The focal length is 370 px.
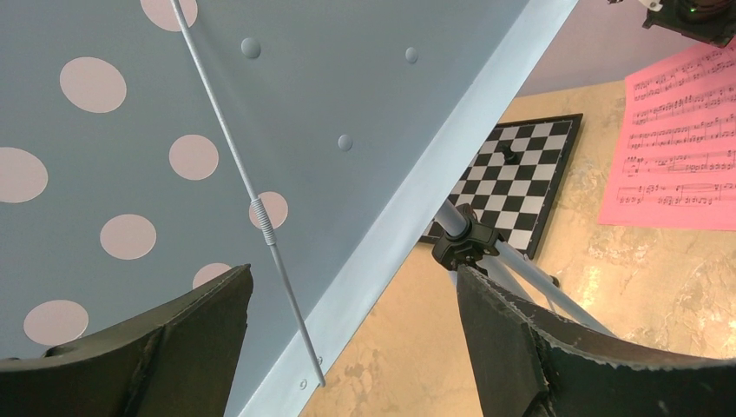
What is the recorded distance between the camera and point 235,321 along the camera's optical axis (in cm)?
12.9

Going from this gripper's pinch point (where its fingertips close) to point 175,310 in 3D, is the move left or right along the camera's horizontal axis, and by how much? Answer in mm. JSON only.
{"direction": "left", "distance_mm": 43}

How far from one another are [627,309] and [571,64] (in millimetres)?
521

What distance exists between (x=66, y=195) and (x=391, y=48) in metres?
0.164

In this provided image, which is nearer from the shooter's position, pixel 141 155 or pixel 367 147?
pixel 141 155

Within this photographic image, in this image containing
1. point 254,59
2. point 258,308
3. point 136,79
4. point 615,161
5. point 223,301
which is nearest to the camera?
point 223,301

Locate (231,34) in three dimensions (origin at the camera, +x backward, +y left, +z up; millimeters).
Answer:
(-159, 61, 76)

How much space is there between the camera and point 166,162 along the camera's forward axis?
15.7 cm

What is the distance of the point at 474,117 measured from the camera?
0.226 metres

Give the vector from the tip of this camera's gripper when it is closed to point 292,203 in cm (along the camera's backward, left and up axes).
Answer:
(-4.4, 3.4, 2.8)

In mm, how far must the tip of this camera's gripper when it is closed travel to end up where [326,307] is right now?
70

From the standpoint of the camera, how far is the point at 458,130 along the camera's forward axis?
228 millimetres

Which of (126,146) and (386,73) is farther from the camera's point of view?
(386,73)

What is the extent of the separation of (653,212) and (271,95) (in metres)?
0.590

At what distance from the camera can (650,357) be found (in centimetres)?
6.0

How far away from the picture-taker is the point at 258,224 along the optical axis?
7.28 inches

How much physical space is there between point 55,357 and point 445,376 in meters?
0.608

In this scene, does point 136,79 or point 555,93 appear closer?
point 136,79

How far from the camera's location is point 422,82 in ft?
0.722

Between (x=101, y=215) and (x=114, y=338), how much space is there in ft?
0.303

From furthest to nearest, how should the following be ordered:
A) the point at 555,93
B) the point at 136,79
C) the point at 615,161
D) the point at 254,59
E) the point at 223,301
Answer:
the point at 555,93 > the point at 615,161 > the point at 254,59 > the point at 136,79 > the point at 223,301

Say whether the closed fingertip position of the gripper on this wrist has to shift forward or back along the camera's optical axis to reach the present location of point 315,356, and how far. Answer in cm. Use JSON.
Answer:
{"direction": "forward", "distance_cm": 4.1}

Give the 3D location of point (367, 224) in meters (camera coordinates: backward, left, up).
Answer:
(-0.221, 0.004, -0.008)

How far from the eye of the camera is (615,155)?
0.632 m

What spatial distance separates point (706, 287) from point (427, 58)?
1.576 ft

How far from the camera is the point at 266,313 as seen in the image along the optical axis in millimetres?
198

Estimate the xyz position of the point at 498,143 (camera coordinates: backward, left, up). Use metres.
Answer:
(-0.798, -0.267, 0.146)
